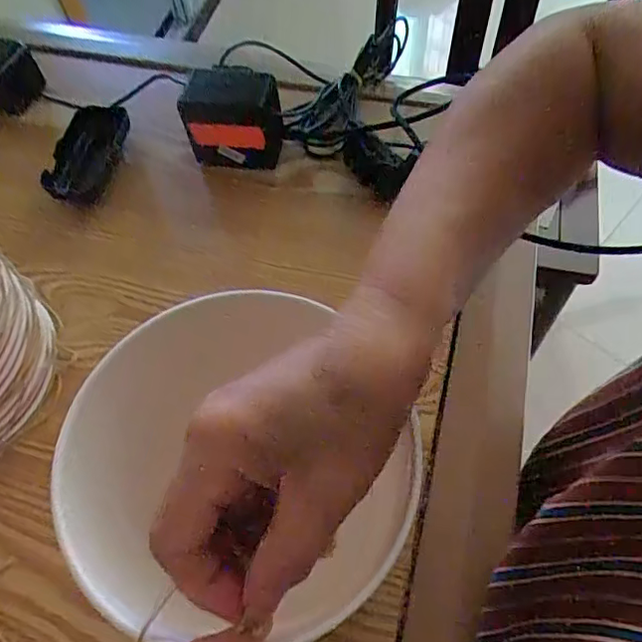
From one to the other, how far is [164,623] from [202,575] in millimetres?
34

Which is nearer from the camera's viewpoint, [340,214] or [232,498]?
[232,498]

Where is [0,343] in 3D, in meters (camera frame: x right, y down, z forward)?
(-0.206, 0.014, 0.357)

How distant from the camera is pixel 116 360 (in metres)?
0.266

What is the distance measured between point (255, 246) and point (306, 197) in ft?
0.224

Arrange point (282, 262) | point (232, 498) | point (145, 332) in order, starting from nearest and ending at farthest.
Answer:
point (232, 498), point (145, 332), point (282, 262)

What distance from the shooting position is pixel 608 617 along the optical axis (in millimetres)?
281

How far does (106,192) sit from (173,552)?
40.4cm

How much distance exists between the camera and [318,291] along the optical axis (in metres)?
0.457

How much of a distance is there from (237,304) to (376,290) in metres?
0.211

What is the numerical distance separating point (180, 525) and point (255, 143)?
37.5 centimetres

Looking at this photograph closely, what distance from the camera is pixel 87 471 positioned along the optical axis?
246 millimetres

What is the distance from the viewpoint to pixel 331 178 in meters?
0.498

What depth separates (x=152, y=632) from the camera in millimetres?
214

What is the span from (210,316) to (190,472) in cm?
10.7

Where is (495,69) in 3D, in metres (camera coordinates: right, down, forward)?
(0.105, -0.152, 0.335)

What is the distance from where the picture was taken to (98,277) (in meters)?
0.470

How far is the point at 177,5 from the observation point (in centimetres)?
208.5

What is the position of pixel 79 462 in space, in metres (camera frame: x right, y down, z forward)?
(-0.107, 0.063, 0.246)

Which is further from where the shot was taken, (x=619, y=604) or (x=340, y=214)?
(x=340, y=214)

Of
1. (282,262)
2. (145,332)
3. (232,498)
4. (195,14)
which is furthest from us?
(195,14)

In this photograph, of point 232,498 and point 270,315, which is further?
point 270,315

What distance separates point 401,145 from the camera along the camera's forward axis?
1.600 ft
